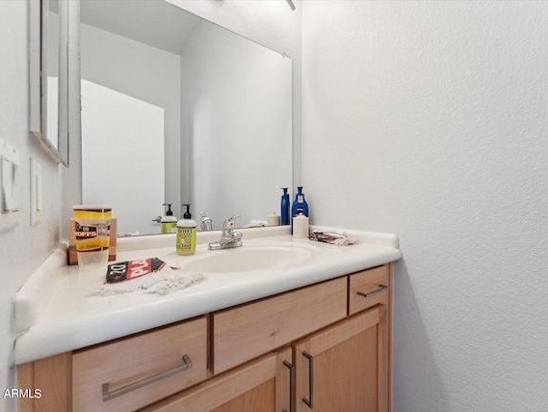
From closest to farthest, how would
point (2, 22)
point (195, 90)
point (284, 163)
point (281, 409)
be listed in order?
point (2, 22), point (281, 409), point (195, 90), point (284, 163)

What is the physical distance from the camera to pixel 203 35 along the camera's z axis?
1.10m

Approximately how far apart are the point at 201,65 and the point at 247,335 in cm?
106

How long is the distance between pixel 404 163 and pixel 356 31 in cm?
63

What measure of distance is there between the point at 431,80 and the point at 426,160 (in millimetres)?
271

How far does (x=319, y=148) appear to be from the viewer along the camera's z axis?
128 centimetres

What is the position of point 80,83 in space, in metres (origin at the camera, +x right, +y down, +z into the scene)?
(-0.63, -0.40, 0.87)

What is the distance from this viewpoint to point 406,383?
3.06ft

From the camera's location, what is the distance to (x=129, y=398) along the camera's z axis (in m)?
0.45

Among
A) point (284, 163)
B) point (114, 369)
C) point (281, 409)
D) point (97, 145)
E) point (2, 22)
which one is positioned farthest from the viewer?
point (284, 163)

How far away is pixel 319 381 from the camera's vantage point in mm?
729

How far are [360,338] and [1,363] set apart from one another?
2.80ft

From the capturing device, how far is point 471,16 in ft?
2.56

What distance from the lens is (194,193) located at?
3.57 ft

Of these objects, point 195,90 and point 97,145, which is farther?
point 195,90

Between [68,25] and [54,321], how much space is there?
36.3 inches

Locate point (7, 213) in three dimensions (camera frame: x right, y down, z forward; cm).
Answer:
(-35, 1, 35)

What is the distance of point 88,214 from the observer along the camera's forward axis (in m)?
0.68

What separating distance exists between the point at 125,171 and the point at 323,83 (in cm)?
96

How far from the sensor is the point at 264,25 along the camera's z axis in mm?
1292

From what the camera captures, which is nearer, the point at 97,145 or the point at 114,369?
the point at 114,369

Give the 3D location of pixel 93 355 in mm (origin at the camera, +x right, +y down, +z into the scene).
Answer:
(-287, 239, 425)

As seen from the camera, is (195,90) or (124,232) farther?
(195,90)
